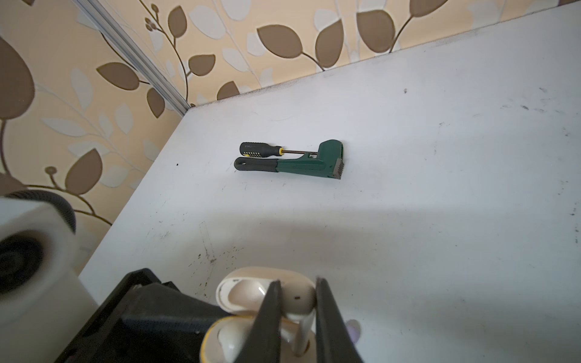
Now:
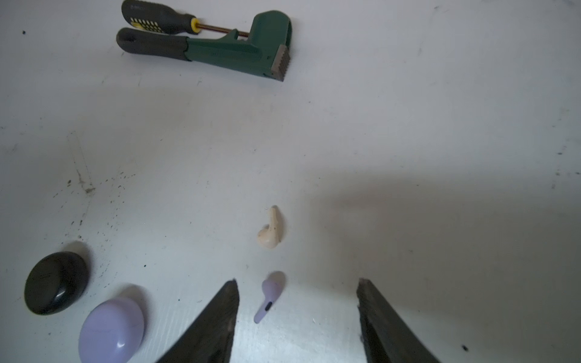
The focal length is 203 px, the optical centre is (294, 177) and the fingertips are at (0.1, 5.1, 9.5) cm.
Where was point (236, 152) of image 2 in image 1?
[312, 228]
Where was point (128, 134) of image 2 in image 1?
[238, 221]
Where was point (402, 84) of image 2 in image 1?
[427, 173]
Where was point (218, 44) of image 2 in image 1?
[297, 161]
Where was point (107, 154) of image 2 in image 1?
[225, 235]
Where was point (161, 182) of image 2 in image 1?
[261, 252]
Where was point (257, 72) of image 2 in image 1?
[323, 175]
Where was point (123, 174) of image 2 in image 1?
[235, 248]
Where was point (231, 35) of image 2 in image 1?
[305, 155]
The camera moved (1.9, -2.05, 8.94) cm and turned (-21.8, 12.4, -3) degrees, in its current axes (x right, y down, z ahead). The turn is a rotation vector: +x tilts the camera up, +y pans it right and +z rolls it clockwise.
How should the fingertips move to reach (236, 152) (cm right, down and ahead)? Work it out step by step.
Match in image 1: (312, 228)
Lens distortion: small
Corrected for the turn = (312, 228) rotated by (21.8, -12.4, 3) degrees = (267, 149)
Parallax in x = 267 − 236 = 31 px
Pixels from centre = 267 − 294 = -27 px
Depth = (focal length × move right − pixels from centre × move ahead) / parallax = (203 × 1.9 − (-27) × 8.94) / 31 = (385.7 − (-241.38)) / 31 = 627.08 / 31 = 20.2 cm
Right of the camera ≈ -5.9 cm
Down from the camera ≈ -2.4 cm
Offset = (right, down, depth) − fingertips = (-5.9, -2.4, 20.2) − (0.1, 5.1, 9.5) = (-6.0, -7.5, 10.7) cm
Between the fingers? no
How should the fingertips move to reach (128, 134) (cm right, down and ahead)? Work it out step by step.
Match in image 1: (238, 221)
Lens distortion: small
Corrected for the turn = (238, 221) rotated by (21.8, -12.4, 3) degrees = (187, 138)
Parallax in x = 187 − 128 = 59 px
Pixels from centre = 187 − 294 = -107 px
Depth = (focal length × move right − pixels from centre × move ahead) / parallax = (203 × 1.9 − (-107) × 8.94) / 59 = (385.7 − (-956.58)) / 59 = 1342.28 / 59 = 22.8 cm
Right of the camera ≈ -18.8 cm
Down from the camera ≈ -4.5 cm
Offset = (right, down, depth) − fingertips = (-18.8, -4.5, 22.8) − (0.1, 5.1, 9.5) = (-18.9, -9.6, 13.3) cm
Between the fingers? no
